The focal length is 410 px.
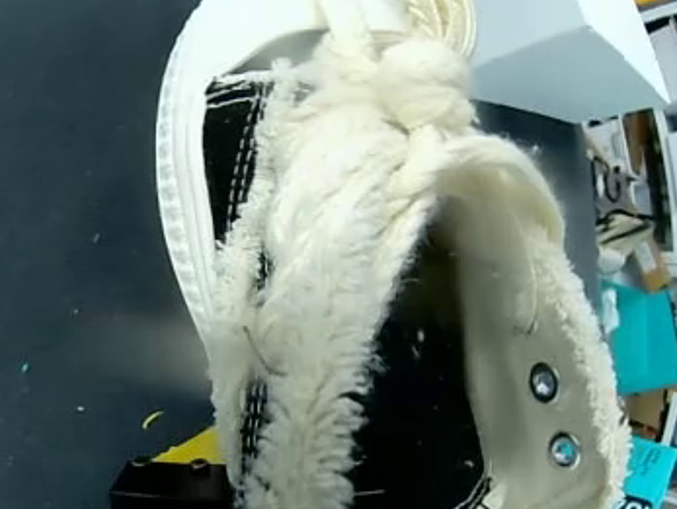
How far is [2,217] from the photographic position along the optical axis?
14.2 cm

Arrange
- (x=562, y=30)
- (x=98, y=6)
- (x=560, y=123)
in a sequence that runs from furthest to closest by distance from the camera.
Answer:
(x=560, y=123) > (x=562, y=30) > (x=98, y=6)

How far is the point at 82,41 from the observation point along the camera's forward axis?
6.39 inches

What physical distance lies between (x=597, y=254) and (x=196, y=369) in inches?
19.42

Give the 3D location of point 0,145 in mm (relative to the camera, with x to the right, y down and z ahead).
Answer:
(-154, -55, 141)

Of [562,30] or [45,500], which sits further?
[562,30]

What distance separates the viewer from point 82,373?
0.160 metres

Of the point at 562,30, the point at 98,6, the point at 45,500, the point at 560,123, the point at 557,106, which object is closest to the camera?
the point at 45,500

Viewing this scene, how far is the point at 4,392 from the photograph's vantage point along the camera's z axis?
137 millimetres

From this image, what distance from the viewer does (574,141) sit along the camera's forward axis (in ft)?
1.419

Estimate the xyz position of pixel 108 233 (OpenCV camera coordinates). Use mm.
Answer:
(-106, -11, 170)

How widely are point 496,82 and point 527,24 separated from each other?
3.05 inches

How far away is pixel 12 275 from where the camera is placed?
14.4 cm

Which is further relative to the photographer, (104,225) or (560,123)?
(560,123)

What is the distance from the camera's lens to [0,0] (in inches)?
5.27

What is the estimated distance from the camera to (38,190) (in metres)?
0.152

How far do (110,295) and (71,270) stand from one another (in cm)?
2.2

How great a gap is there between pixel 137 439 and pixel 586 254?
486 mm

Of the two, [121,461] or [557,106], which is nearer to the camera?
[121,461]

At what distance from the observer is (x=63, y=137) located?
0.158 metres

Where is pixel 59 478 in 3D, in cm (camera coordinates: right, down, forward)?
(-13.3, 11.3, 14.7)

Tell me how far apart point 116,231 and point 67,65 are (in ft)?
0.303

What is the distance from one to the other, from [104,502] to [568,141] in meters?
0.542
